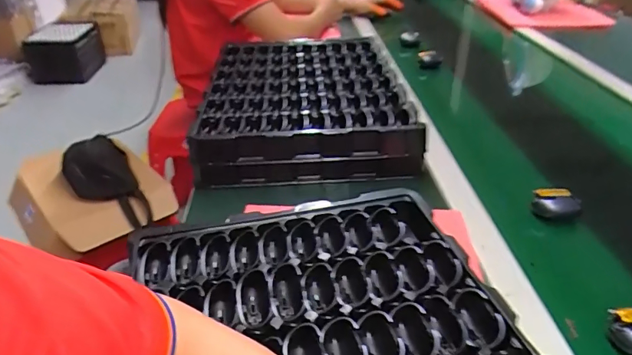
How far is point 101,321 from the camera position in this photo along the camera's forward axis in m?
0.245

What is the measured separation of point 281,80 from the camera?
0.755 metres

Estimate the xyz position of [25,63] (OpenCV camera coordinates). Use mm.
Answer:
(-1232, -485, 1954)

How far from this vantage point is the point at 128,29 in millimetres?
1961

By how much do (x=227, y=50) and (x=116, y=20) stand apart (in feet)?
4.468

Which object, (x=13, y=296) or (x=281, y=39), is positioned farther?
(x=281, y=39)

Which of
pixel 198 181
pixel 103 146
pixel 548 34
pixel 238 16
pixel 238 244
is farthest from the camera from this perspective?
pixel 548 34

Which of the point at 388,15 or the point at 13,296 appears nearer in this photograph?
the point at 13,296

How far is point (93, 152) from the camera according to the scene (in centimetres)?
96.8

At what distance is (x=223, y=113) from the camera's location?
0.670m

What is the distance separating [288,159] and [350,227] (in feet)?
0.474

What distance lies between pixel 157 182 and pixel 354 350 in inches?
29.05

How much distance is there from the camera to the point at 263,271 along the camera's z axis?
439mm

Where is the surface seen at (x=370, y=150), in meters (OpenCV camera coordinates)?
(0.073, -0.036, 0.619)

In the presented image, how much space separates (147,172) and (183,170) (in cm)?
36.2

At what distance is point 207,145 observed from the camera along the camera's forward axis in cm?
61.1

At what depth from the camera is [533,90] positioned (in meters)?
1.453

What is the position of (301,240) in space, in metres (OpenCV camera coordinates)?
(-0.016, 0.070, 0.513)

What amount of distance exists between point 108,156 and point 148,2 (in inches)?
48.25

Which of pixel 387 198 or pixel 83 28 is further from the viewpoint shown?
pixel 83 28

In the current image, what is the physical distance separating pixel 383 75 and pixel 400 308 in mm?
511

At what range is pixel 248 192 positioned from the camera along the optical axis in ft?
2.103

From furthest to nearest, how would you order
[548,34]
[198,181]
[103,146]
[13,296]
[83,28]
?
[83,28] > [548,34] > [103,146] > [198,181] > [13,296]
